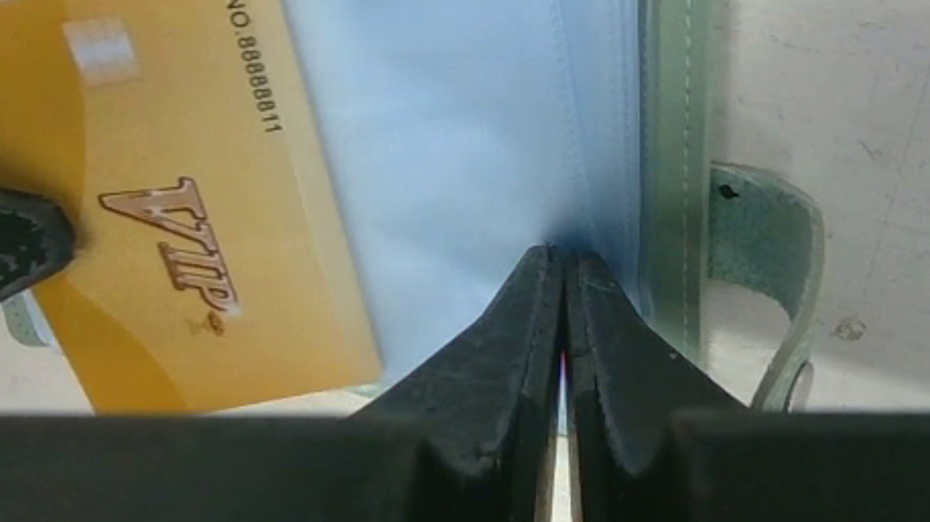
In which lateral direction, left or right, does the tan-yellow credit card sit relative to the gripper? Left.
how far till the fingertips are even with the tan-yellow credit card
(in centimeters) About 1.4 cm.
